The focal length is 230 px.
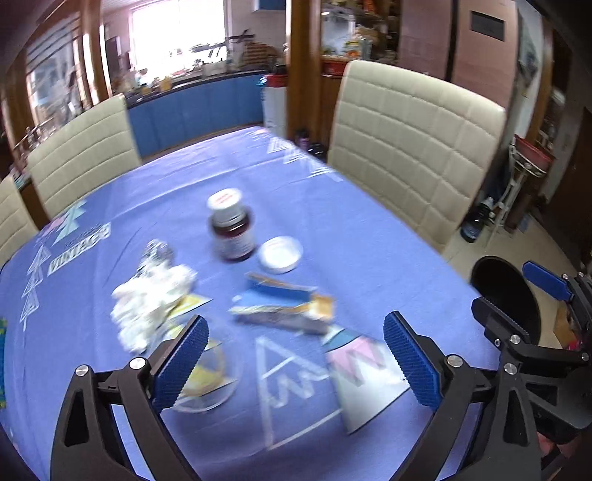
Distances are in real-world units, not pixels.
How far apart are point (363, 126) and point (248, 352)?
531 mm

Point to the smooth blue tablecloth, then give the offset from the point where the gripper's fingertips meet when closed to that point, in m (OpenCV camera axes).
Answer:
(333,229), offset (0.046, -0.061, 0.146)

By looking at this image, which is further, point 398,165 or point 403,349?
point 398,165

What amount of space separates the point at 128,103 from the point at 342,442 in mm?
3466

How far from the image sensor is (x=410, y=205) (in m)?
0.46

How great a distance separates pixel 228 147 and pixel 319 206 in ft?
0.94

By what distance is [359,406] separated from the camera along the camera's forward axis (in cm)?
14.7

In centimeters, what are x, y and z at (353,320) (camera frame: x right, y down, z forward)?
(5.2, 6.4, 19.9)

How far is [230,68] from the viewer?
2.38 metres

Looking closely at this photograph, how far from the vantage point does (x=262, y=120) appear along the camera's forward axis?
9.407 feet

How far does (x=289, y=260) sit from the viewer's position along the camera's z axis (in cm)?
23.4

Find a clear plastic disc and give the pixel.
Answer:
[207, 374]

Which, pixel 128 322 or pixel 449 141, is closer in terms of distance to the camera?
pixel 128 322

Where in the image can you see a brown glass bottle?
[231, 225]

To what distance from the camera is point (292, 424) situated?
0.456 feet

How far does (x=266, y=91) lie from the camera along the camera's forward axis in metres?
1.69

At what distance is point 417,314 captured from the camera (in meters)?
0.20

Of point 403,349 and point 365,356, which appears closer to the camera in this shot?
point 403,349

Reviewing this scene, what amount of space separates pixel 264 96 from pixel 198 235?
6.806 ft

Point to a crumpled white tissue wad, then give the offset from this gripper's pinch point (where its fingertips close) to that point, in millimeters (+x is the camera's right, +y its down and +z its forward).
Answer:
(147, 300), offset (-137, 10, 44)

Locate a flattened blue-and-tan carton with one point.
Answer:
[285, 307]

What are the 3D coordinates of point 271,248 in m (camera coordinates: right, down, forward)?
(-0.027, -0.004, 0.243)
